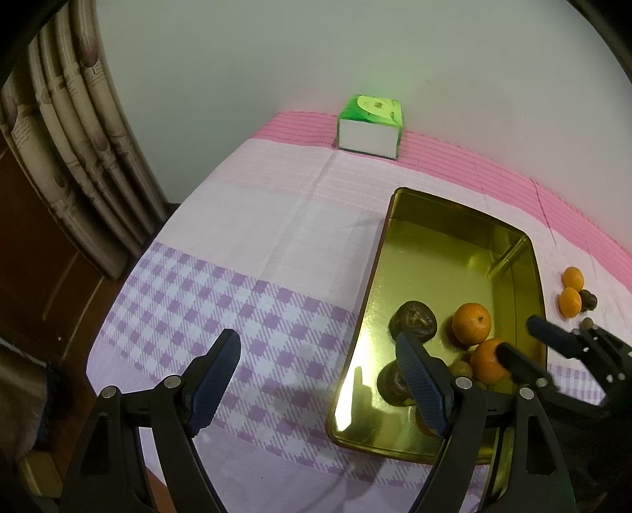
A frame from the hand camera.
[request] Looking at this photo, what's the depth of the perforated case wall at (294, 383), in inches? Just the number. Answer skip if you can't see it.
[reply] skip
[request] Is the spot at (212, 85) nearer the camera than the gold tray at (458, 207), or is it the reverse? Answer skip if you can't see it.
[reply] gold tray at (458, 207)
